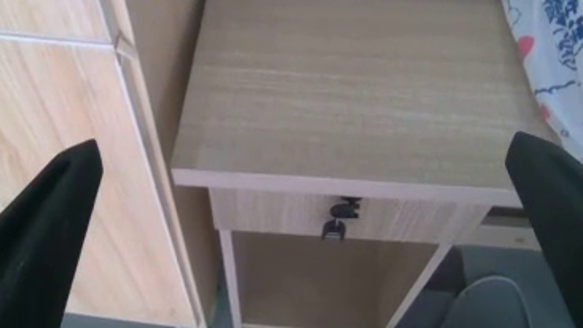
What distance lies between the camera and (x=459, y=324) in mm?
1155

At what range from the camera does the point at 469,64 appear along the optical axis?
0.593m

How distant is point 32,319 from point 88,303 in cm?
97.3

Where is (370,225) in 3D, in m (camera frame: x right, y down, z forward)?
(0.085, 0.069, 0.590)

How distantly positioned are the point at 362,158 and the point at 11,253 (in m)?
0.435

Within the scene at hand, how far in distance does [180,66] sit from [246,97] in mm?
101

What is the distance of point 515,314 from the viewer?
1.175 meters

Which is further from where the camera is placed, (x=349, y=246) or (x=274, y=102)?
(x=349, y=246)

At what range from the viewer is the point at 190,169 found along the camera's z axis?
489 mm

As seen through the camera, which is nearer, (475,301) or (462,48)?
(462,48)

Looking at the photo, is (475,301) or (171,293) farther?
(475,301)

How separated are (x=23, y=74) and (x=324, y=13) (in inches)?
13.32

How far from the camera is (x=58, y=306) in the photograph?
0.100 metres

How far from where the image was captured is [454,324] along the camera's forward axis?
45.45 inches

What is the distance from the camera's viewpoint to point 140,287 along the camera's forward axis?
87.2 cm

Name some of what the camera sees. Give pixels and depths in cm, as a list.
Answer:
- light wooden counter [349, 56]: 58.7 cm

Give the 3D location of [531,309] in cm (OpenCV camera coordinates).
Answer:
(51.9, 32.0, 118.4)

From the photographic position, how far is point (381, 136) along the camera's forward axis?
0.526m
